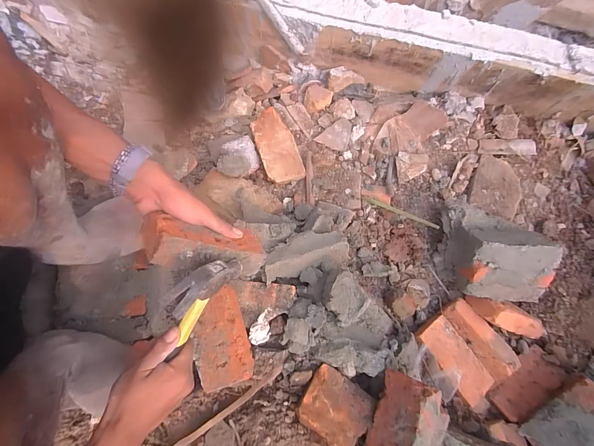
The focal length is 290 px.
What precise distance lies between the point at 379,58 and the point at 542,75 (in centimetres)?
35.7

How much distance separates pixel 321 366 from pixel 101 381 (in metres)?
0.335

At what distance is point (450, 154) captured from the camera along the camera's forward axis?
73.5 cm

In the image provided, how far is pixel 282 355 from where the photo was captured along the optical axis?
19.89 inches

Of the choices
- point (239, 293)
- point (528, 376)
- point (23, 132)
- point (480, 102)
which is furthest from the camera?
point (480, 102)

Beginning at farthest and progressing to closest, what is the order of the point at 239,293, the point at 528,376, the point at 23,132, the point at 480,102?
1. the point at 480,102
2. the point at 528,376
3. the point at 239,293
4. the point at 23,132

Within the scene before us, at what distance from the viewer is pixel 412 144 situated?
0.738m

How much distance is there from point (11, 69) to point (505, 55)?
0.848 metres

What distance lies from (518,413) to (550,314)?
21.4 centimetres

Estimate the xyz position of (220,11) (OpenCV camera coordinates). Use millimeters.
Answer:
(-183, -509, 702)

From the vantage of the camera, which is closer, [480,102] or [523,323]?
[523,323]

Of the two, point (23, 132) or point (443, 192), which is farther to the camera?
point (443, 192)

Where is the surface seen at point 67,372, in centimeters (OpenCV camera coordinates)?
(-29.3, 19.1, 37.2)

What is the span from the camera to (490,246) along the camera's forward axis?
21.49 inches

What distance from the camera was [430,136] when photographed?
2.454 feet

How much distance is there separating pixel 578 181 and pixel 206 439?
3.341 feet

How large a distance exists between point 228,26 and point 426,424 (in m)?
0.916

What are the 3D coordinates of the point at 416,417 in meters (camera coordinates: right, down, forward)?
(0.166, 0.271, 0.406)

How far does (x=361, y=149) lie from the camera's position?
738mm

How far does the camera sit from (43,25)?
80.2 cm

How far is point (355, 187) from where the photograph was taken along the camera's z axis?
0.702 m

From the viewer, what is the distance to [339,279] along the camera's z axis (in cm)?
50.0

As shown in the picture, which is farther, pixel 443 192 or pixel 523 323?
pixel 443 192
